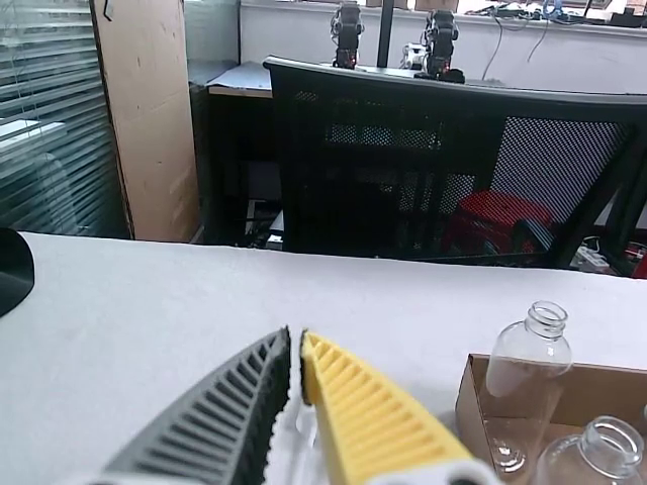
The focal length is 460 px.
Looking at this photo, would you say the black chair at pixel (x=425, y=163) is nearer to the camera than point (x=95, y=441)? (Y/N)
N
What distance separates the black chair at pixel (x=425, y=163) from point (x=515, y=78) in mm? Reply in plain English.
Roughly 1628 mm in a straight line.
the depth at point (x=356, y=86) in mm? Reply in plain English.
Maybe 627 mm.
What's the 3D distance point (x=521, y=361) to point (x=356, y=86) in mm? Reply in plain English.
About 458 mm.
Can you measure point (x=95, y=441) to point (x=410, y=350) in mm? Reply in plain English.
About 270 mm.
How far apart are point (x=306, y=317) and point (x=301, y=425) in real space, point to point in mm? Reply in plain English.
The distance is about 145 mm.
